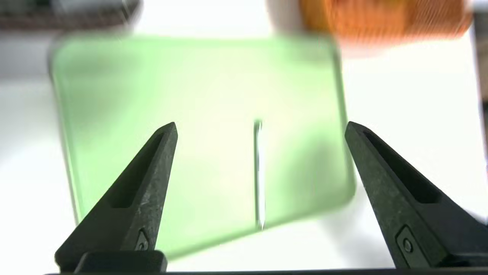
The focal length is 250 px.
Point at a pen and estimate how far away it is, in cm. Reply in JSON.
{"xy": [259, 176], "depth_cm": 33.8}
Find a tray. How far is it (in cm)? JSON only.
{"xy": [114, 96], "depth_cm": 28.0}
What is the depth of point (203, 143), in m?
0.315
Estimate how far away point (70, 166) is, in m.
0.264
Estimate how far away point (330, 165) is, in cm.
38.6
